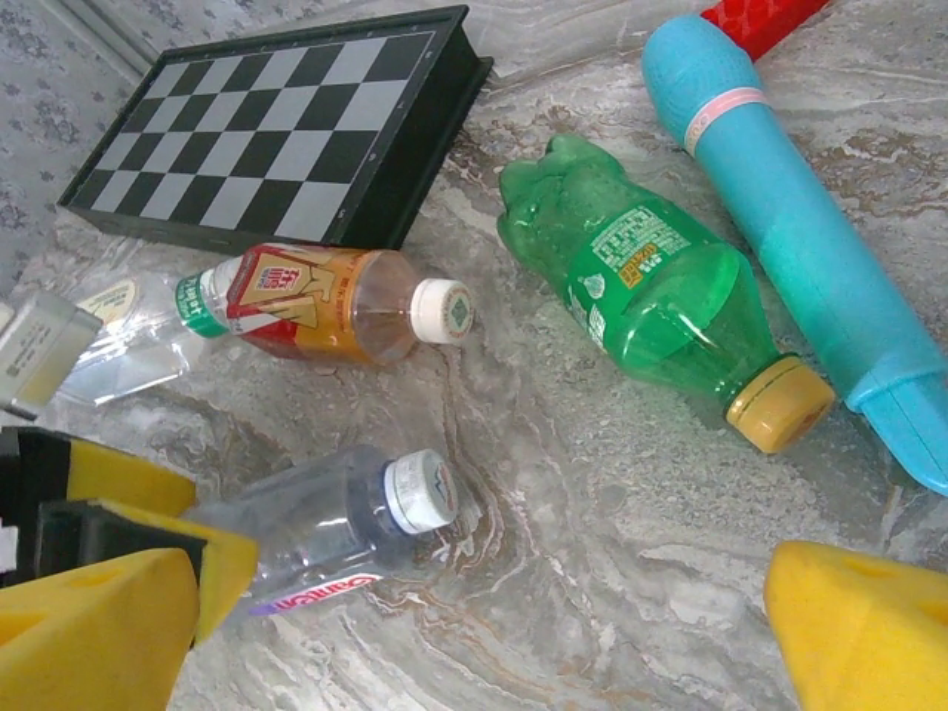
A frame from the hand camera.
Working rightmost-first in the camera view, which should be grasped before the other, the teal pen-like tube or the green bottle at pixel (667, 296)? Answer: The teal pen-like tube.
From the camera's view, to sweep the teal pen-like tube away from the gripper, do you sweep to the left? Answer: No.
